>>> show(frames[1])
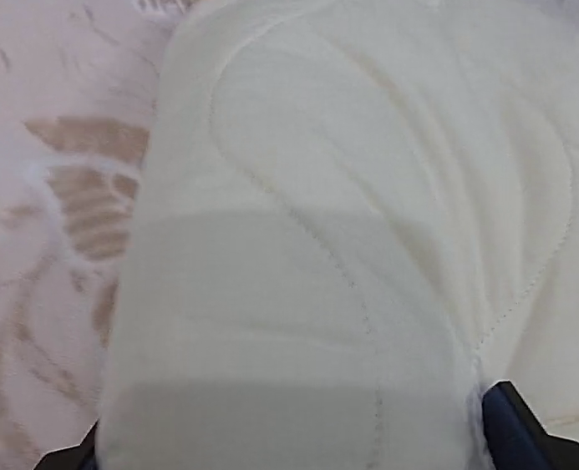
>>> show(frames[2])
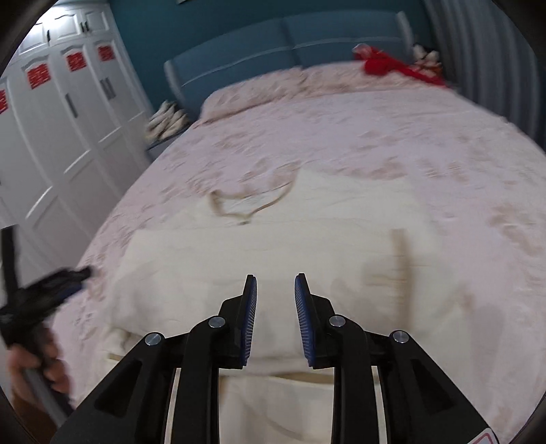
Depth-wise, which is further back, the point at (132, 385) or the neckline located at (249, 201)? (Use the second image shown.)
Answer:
the neckline located at (249, 201)
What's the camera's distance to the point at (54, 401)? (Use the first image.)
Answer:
14.0 centimeters
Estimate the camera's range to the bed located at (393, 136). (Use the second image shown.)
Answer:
44.6 centimeters
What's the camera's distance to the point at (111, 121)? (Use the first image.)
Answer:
20.6 centimeters
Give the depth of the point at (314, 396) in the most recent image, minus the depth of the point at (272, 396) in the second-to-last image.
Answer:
4.4 centimeters
